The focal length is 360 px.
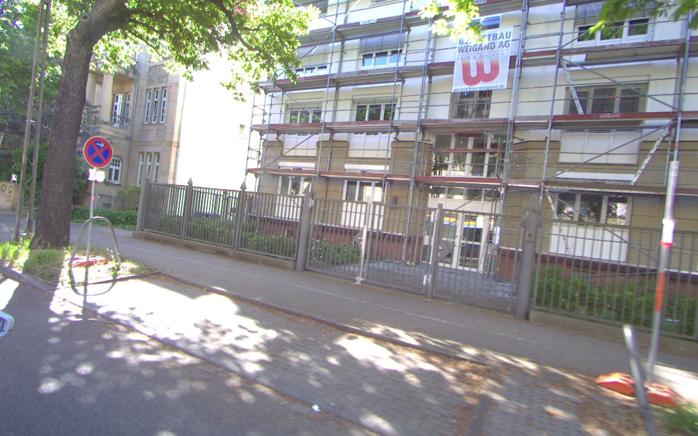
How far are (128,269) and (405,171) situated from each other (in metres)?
10.4

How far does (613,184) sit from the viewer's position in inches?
447

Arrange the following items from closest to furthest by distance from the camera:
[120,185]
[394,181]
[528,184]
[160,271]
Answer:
[160,271], [528,184], [394,181], [120,185]

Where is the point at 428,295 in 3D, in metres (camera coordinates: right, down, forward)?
(1.77, 1.47, 8.09)

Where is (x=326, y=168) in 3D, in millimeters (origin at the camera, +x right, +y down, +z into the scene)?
(-1101, -2635, 16416)

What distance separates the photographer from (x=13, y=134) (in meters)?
20.5

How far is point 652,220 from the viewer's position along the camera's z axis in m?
10.7

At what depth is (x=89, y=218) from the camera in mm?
17463

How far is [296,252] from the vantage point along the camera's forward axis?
9.74 m

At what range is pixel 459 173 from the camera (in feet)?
49.6

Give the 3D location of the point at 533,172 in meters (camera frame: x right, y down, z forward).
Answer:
(6.27, -1.82, 12.33)

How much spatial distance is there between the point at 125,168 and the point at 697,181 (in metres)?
28.5

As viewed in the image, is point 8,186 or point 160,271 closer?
point 160,271

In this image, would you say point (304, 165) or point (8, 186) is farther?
point (8, 186)

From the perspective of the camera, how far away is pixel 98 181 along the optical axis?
2252 centimetres

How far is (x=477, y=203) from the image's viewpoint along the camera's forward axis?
13698mm

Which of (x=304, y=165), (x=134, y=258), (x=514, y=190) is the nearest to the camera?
(x=134, y=258)

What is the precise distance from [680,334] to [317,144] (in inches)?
542

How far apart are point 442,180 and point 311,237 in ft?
18.7

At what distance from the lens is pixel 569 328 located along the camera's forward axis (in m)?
6.55

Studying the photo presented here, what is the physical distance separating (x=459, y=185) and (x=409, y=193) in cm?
216

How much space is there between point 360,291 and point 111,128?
2277cm

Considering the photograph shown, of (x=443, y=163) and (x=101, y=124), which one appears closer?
(x=443, y=163)
